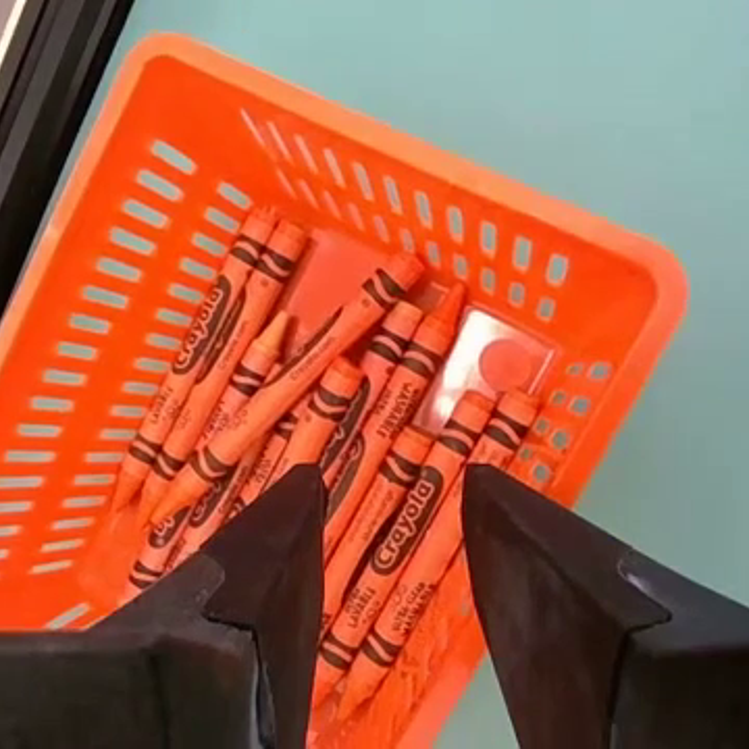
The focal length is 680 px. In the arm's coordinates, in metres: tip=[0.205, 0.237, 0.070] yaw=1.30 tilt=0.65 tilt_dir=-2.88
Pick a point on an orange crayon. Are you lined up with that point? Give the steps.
Orange crayon: at (512, 419)
Spot straight below the gripper: (446, 503)
Error right in the image ≈ 0.015 m
Error up in the image ≈ 0.018 m
Image right, in the arm's axes = (cos(yaw), sin(yaw)) = (cos(1.30), sin(1.30)) = (0.267, 0.964)
Image up, in the arm's axes = (-sin(yaw), cos(yaw)) = (-0.964, 0.267)
Move = error right * image right + error up * image up = 0.015 * (0.267, 0.964) + 0.018 * (-0.964, 0.267) = (-0.013, 0.019) m
Goal = tip + move = (0.205, 0.237) + (-0.013, 0.019) = (0.192, 0.256) m
Distance to move = sqrt((-0.013)^2 + 0.019^2) = 0.023 m
Lined up (within 0.02 m)? 0.023 >= 0.02, so no
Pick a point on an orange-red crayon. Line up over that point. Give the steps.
Orange-red crayon: at (340, 331)
Spot straight below the gripper: (446, 503)
Error right in the image ≈ -0.021 m
Error up in the image ≈ 0.038 m
Image right, in the arm's axes = (cos(yaw), sin(yaw)) = (cos(1.30), sin(1.30)) = (0.267, 0.964)
Image up, in the arm's axes = (-sin(yaw), cos(yaw)) = (-0.964, 0.267)
Move = error right * image right + error up * image up = -0.021 * (0.267, 0.964) + 0.038 * (-0.964, 0.267) = (-0.042, -0.010) m
Goal = tip + move = (0.205, 0.237) + (-0.042, -0.010) = (0.163, 0.227) m
Distance to move = sqrt((-0.042)^2 + (-0.010)^2) = 0.043 m
Lined up already (within 0.02 m)? 0.043 >= 0.02, so no
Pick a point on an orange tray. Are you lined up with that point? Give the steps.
Orange tray: at (215, 138)
Spot straight below the gripper: (446, 503)
Error right in the image ≈ -0.041 m
Error up in the image ≈ 0.076 m
Image right, in the arm's axes = (cos(yaw), sin(yaw)) = (cos(1.30), sin(1.30)) = (0.267, 0.964)
Image up, in the arm's axes = (-sin(yaw), cos(yaw)) = (-0.964, 0.267)
Move = error right * image right + error up * image up = -0.041 * (0.267, 0.964) + 0.076 * (-0.964, 0.267) = (-0.084, -0.019) m
Goal = tip + move = (0.205, 0.237) + (-0.084, -0.019) = (0.121, 0.218) m
Distance to move = sqrt((-0.084)^2 + (-0.019)^2) = 0.086 m
Lined up (within 0.02 m)? 0.086 >= 0.02, so no
